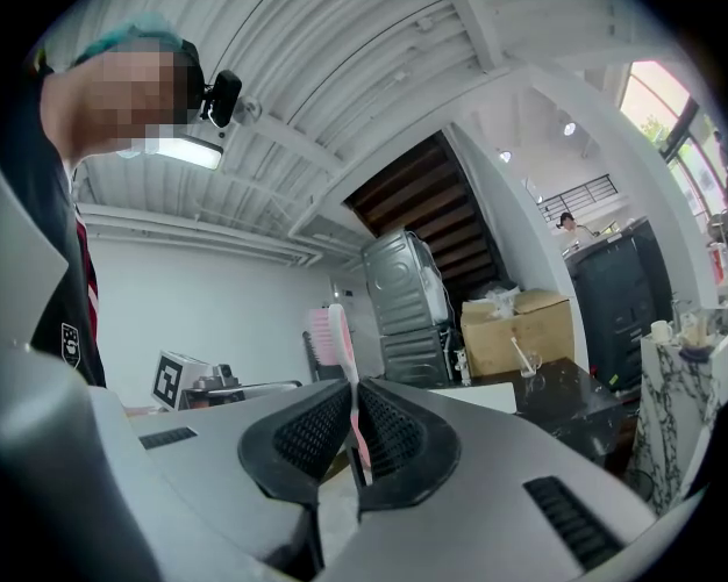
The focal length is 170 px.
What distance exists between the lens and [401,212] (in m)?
2.048

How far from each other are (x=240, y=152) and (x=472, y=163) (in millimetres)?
2218

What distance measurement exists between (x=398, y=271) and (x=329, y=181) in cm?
112.5

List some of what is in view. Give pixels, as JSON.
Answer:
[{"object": "toothbrush", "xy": [337, 347]}]

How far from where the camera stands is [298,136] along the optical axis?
1.122 m

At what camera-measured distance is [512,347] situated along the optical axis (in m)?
0.670

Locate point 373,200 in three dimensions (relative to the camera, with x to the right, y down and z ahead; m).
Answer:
(0.120, -1.090, 1.965)

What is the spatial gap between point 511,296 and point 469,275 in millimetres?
1936

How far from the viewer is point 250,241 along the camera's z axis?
1.978 metres

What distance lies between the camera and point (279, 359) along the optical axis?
2105mm

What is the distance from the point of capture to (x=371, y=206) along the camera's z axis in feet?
6.745

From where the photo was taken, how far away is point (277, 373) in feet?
6.619

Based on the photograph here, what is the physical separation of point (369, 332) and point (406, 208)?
235.0cm

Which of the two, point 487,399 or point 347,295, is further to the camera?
point 347,295

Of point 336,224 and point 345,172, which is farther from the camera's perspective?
point 336,224

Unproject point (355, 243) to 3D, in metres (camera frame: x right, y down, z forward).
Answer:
(-0.144, -0.792, 2.847)

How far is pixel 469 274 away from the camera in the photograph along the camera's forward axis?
8.279ft

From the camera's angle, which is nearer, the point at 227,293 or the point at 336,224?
the point at 227,293
